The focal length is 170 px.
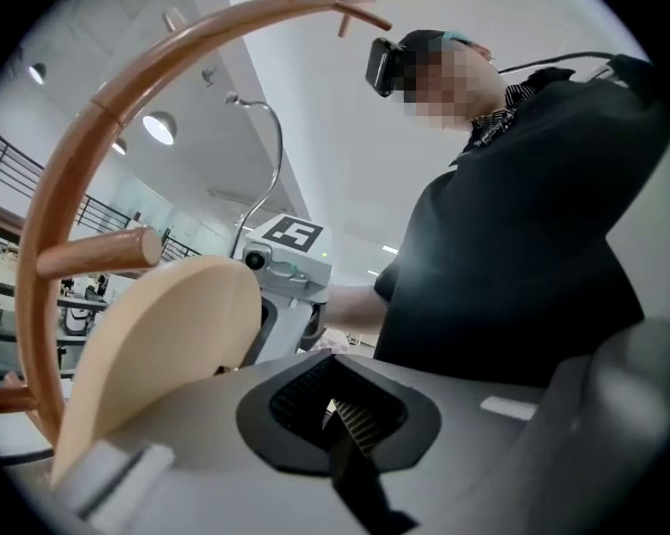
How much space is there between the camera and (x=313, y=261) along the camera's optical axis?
0.159m

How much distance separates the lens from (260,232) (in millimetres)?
168

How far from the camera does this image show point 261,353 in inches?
3.81

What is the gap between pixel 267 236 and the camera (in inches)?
6.52

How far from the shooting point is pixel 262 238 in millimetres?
160

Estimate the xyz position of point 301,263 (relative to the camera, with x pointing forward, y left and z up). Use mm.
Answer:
(160, 32, 4)

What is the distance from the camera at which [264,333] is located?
10.8 centimetres

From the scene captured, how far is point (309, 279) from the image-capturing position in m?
0.167

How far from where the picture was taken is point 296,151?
1431 mm

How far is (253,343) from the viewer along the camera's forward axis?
9.9cm
